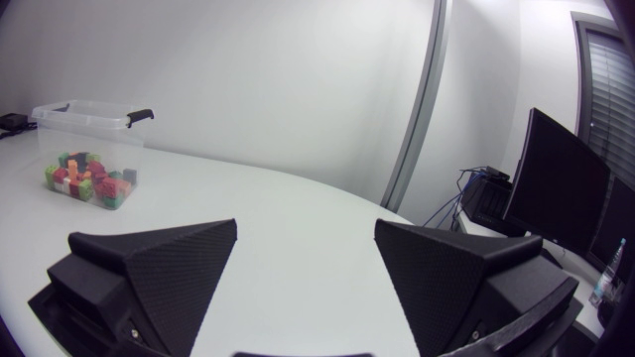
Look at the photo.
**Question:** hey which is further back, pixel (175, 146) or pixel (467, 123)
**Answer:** pixel (467, 123)

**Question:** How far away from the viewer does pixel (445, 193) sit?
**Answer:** 1143 mm

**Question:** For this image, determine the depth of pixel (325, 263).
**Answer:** 381 mm

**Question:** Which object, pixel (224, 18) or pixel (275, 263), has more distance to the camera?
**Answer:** pixel (224, 18)

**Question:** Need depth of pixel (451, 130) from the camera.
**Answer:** 1007 mm

